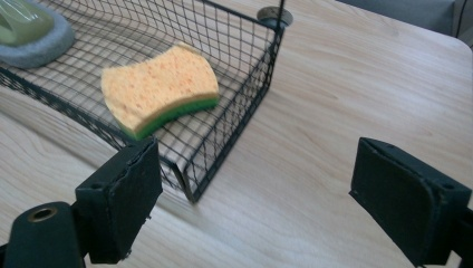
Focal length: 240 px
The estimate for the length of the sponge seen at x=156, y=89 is 9.7cm.
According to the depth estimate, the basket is 29.7cm from the camera.
